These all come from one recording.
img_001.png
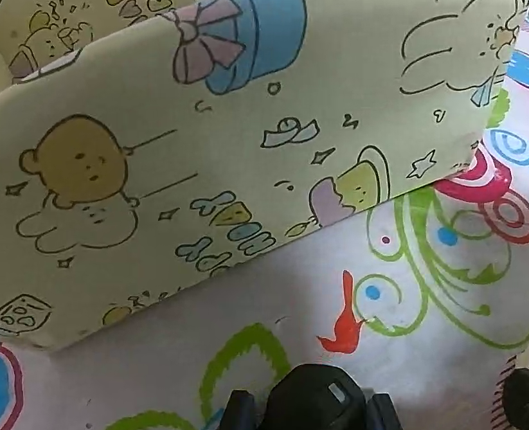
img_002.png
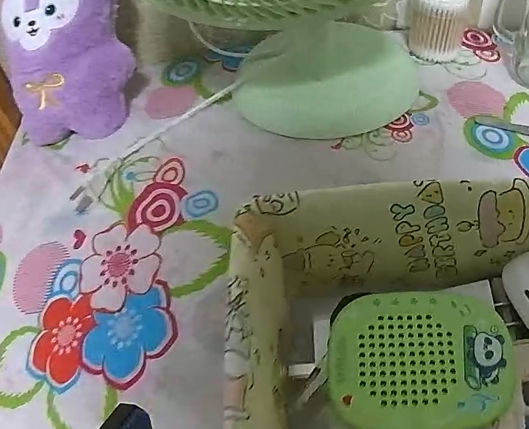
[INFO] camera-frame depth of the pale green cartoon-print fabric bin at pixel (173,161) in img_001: 8.9 centimetres
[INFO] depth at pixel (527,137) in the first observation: 18.2 centimetres
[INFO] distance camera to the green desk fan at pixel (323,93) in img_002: 37.5 centimetres
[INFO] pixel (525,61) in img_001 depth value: 23.1 centimetres
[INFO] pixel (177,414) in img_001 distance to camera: 11.9 centimetres
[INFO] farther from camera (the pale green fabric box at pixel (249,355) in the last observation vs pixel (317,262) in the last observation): Pixel (317,262) in the last observation
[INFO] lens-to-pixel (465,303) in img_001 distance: 13.2 centimetres
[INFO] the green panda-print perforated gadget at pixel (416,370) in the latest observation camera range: 18.9 centimetres
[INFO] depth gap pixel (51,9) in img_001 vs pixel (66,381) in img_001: 3.3 centimetres
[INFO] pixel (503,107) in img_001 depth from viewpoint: 19.6 centimetres
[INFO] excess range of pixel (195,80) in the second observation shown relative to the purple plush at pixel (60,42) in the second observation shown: 9.8 centimetres
